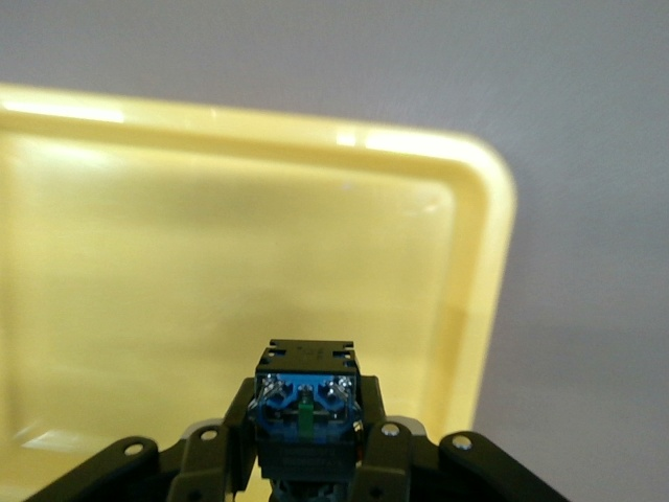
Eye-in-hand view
How much farther the spot at pixel 443,355 is than the spot at pixel 306,458 from the camera: 11.1 centimetres.
From where the picture was taken, the black-and-blue switch at 308,413 is about 12.3 centimetres away.
Between the spot at pixel 475,259 and the spot at pixel 375,345, the greater distance from the camera belongs to the spot at pixel 375,345.
Seen from the camera, the spot at pixel 374,59 lies at a depth of 22.0 centimetres.
The camera sees the spot at pixel 74,16 at a depth of 22.6 centimetres.
